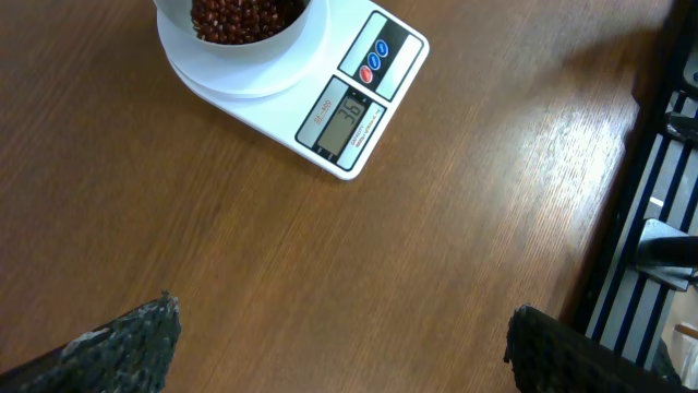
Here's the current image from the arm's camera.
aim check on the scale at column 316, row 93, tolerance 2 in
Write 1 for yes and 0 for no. 1
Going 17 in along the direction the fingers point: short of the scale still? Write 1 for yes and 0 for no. 0
